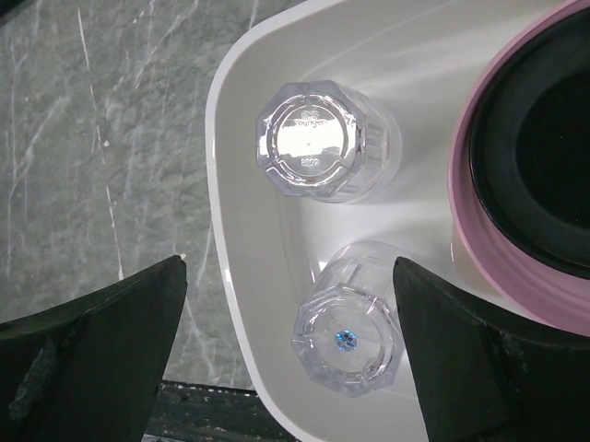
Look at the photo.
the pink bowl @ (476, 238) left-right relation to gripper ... Right.
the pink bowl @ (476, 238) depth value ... 22.3 cm.
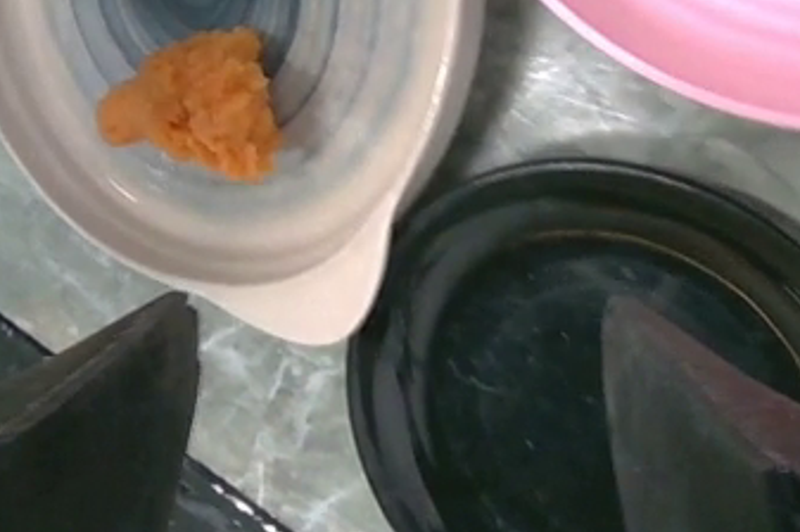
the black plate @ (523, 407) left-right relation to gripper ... Right.
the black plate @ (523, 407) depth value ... 26.2 cm.
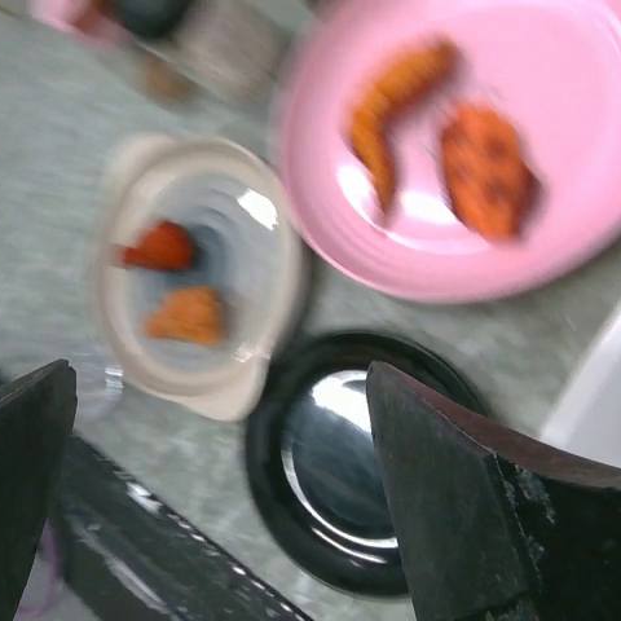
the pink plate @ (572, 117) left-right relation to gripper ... Right.
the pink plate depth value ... 24.8 cm.
